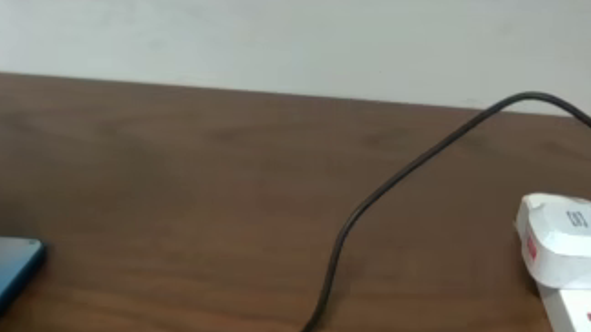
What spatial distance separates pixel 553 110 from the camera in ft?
1.925

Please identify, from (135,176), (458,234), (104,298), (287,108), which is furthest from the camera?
(287,108)

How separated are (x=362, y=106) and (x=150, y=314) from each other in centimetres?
32.7

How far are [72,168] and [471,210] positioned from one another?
0.309m

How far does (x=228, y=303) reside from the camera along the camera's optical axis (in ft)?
1.126

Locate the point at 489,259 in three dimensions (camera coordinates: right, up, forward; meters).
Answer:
(0.129, -0.062, 0.380)

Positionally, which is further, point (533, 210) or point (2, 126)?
point (2, 126)

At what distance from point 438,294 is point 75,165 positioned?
29.9 centimetres

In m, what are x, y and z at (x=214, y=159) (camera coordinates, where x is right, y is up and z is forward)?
(-0.065, 0.005, 0.492)

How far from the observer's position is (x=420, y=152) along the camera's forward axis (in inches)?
20.02

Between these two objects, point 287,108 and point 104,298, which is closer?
point 104,298

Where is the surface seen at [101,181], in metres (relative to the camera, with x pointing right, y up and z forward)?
(-0.145, -0.012, 0.461)

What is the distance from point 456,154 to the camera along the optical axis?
508 millimetres

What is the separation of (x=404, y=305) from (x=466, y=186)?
152mm

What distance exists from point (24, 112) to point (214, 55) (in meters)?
0.184

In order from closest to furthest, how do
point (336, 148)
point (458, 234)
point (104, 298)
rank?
point (104, 298) < point (458, 234) < point (336, 148)

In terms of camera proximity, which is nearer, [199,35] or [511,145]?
[511,145]

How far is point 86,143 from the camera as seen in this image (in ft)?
1.685

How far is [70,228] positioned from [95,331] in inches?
4.05

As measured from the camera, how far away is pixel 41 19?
62.2cm

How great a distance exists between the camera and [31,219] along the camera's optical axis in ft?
1.365

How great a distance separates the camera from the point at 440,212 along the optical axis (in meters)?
0.427

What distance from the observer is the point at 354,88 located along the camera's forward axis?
1.992 feet
